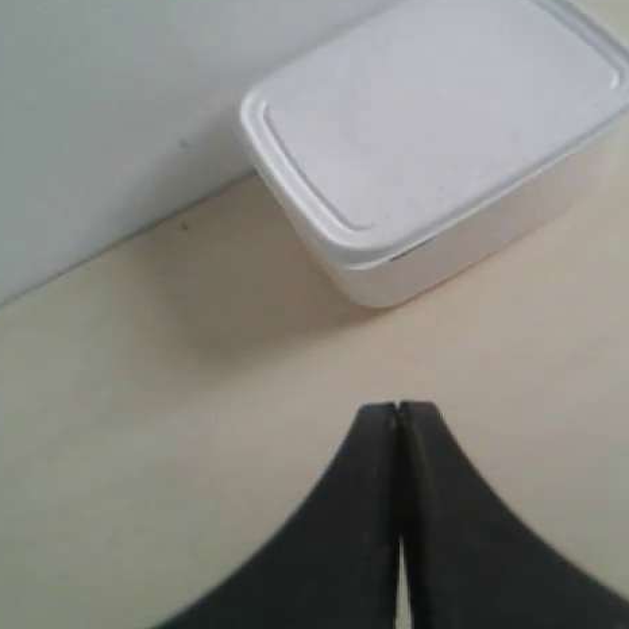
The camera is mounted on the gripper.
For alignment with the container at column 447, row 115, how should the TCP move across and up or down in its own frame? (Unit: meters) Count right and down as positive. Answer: (0.027, -0.030)
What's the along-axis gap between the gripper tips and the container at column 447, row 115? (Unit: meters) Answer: 0.237
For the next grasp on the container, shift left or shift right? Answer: right
